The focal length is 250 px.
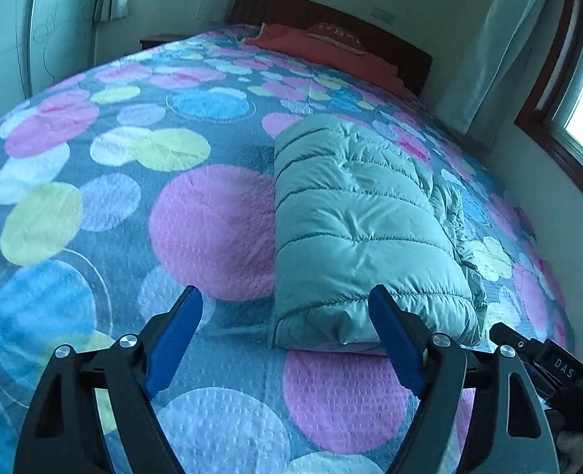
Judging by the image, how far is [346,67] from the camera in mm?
1115

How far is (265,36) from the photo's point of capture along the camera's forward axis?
116.2 cm

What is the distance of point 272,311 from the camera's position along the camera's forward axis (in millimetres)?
200

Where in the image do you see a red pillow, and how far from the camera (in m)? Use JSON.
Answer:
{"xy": [326, 47], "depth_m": 1.094}

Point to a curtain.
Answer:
[488,39]

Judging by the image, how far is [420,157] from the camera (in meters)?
0.563

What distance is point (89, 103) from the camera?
28.9cm

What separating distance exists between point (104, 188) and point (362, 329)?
0.266 meters

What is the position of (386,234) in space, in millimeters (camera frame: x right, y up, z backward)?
(75, 2, -190)

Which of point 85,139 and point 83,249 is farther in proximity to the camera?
point 85,139

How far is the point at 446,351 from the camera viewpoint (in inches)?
2.58

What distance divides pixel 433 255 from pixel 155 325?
0.630ft

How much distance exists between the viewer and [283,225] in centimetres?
20.7

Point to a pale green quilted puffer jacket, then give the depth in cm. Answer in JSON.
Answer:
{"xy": [352, 221], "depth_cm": 19.4}

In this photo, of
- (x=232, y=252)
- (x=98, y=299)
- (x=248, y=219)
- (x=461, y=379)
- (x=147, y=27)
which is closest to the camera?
(x=461, y=379)

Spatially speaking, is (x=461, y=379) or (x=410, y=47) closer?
(x=461, y=379)

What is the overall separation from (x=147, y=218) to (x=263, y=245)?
0.376ft

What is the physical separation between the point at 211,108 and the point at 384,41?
1654mm

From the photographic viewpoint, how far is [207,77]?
19.79 inches

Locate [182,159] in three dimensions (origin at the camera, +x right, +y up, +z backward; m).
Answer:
(-0.131, 0.092, -0.275)
